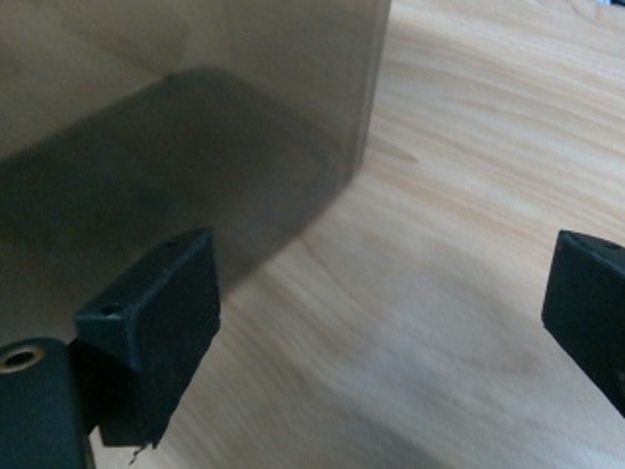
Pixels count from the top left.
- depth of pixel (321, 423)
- 0.12m
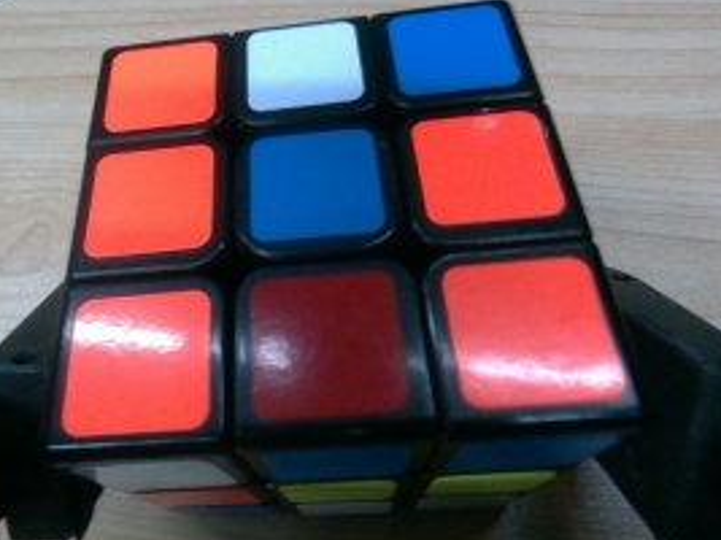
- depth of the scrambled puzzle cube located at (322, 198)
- 0.06m
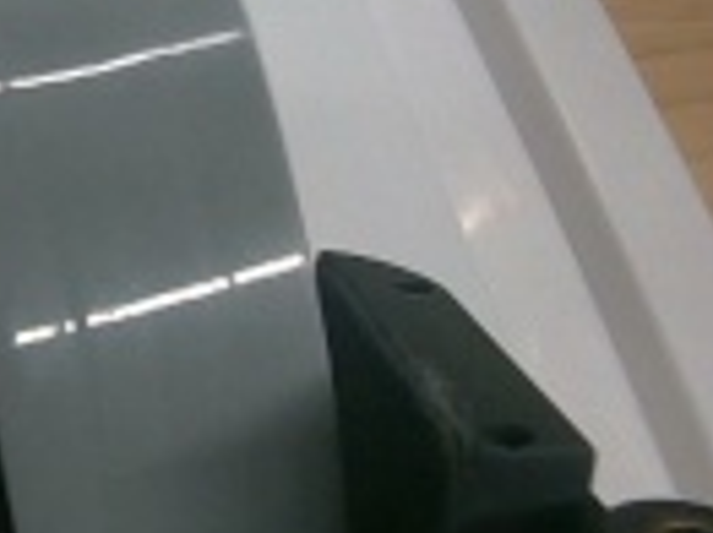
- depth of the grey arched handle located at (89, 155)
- 0.08m
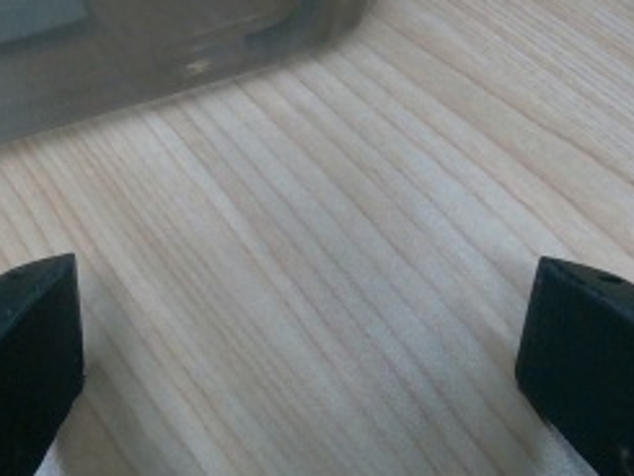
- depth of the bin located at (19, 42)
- 0.13m
